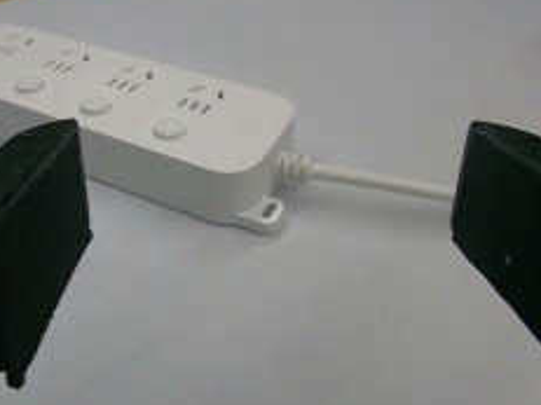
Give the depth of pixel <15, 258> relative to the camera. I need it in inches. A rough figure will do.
3 inches
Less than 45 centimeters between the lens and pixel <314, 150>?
yep
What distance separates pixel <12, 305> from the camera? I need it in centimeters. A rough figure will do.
8 centimeters
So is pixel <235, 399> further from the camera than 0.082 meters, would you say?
yep
